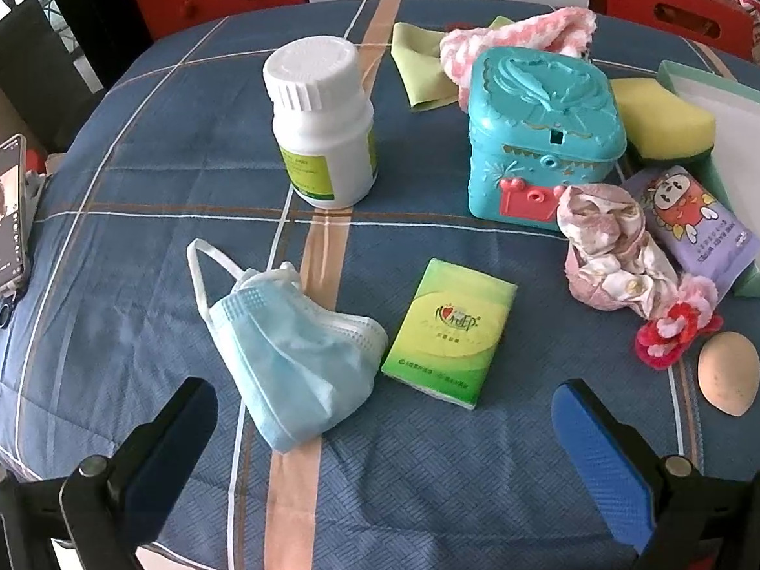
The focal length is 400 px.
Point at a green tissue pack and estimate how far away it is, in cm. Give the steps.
Position in the image: (449, 332)
Edge pixels: (405, 314), (496, 349)
Size in pixels = sqrt((496 - 405)^2 + (349 - 314)^2) = 97 px
Real size ≈ 4.7 cm
Depth = focal length * real size / size in pixels = 400 * 4.7 / 97 = 19.4 cm
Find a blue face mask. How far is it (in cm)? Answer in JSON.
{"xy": [294, 348], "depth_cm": 17.8}
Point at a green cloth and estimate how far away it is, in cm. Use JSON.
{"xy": [417, 67], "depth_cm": 28.8}
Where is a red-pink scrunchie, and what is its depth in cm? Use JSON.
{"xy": [675, 329], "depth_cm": 15.4}
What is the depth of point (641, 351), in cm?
17.7
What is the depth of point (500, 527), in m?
0.151
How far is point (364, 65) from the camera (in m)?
0.332
